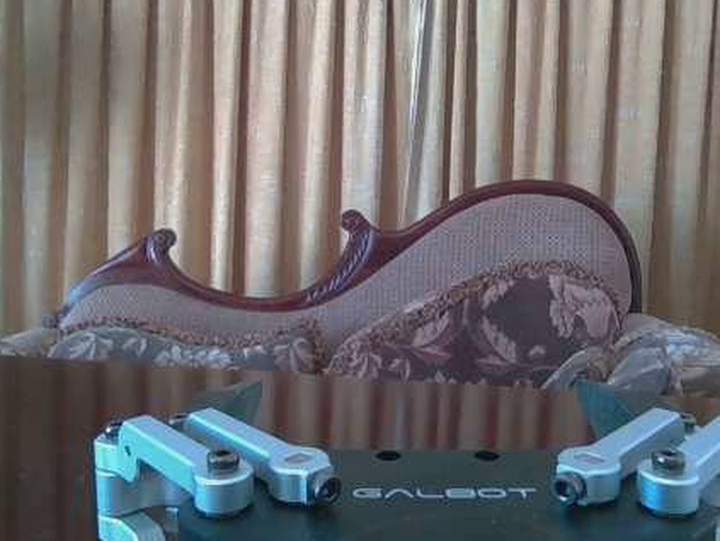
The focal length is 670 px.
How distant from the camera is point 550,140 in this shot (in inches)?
92.69

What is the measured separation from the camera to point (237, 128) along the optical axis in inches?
96.21

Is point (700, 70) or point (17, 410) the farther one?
point (700, 70)

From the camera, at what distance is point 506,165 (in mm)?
2402

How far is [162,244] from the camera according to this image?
6.495 ft

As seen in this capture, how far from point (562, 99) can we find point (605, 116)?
6.44 inches

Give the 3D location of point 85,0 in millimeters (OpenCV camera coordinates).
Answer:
(-1013, -1002, 2455)

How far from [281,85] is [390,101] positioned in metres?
0.399

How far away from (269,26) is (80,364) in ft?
6.307

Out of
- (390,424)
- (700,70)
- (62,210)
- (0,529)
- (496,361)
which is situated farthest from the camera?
(62,210)

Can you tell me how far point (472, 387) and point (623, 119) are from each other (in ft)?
6.405

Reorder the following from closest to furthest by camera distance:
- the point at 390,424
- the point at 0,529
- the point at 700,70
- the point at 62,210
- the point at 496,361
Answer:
the point at 0,529 → the point at 390,424 → the point at 496,361 → the point at 700,70 → the point at 62,210

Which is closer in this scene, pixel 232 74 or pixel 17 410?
pixel 17 410

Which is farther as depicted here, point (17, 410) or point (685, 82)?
point (685, 82)

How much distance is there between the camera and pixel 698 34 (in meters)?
2.260

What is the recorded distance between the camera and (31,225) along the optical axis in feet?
8.421

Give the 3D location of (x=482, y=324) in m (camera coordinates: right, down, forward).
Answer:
(0.296, 0.127, 1.597)

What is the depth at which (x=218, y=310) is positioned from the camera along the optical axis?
1.918m

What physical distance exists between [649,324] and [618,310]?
0.102 m

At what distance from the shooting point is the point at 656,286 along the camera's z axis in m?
2.359

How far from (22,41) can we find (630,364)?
2418 millimetres

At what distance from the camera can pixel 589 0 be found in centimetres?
230.5

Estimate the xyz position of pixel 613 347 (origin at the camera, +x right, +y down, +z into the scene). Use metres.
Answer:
(0.574, 0.174, 1.487)
